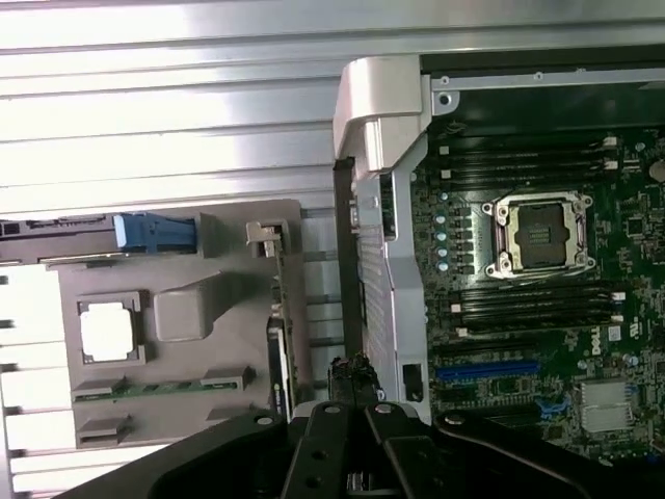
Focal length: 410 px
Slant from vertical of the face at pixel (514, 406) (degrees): 89
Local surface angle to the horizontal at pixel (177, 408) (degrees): 1
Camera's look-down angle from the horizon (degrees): 88
